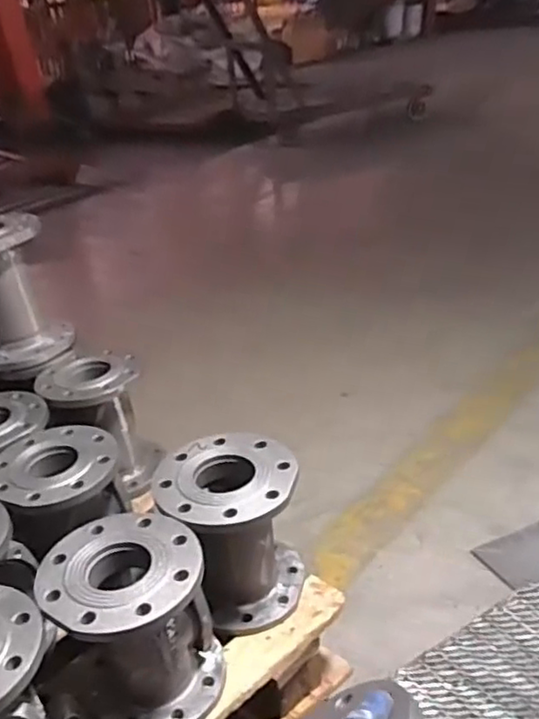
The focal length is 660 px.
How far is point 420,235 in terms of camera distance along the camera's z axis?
8.782 feet

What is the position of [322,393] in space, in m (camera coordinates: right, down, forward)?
(0.152, 0.116, 1.950)

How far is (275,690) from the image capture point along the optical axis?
0.877 m

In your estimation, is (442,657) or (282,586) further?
(282,586)

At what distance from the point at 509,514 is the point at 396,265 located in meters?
1.358

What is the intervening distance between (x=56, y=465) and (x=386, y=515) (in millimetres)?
729

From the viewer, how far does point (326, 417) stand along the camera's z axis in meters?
1.838

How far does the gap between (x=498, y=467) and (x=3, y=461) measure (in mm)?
1161

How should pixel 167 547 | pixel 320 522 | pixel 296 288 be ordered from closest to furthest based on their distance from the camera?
1. pixel 167 547
2. pixel 320 522
3. pixel 296 288

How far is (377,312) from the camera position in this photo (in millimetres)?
2374

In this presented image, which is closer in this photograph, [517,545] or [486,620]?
[486,620]

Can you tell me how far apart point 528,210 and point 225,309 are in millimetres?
1129

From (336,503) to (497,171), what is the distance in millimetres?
1618

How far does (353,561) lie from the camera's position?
49.80 inches

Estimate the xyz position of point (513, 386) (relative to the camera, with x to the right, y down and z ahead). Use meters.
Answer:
(0.692, 0.096, 1.947)

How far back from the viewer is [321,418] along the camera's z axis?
1.838 meters

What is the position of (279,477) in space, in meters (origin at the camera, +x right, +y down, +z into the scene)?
(0.014, 0.160, 0.860)

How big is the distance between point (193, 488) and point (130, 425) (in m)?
0.399

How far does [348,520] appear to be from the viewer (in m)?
1.371

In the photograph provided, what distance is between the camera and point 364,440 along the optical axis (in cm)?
174.1

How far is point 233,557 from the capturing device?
34.75 inches

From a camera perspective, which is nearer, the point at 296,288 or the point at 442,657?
the point at 442,657

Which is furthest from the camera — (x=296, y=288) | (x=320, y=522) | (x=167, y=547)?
(x=296, y=288)
